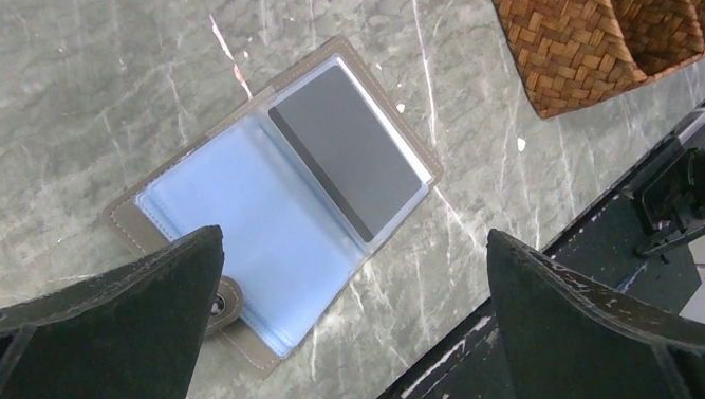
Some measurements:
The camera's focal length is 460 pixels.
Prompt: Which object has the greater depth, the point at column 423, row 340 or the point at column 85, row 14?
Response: the point at column 423, row 340

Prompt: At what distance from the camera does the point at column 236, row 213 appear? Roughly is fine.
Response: approximately 8 in

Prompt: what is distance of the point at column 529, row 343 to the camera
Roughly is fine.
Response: approximately 4 in

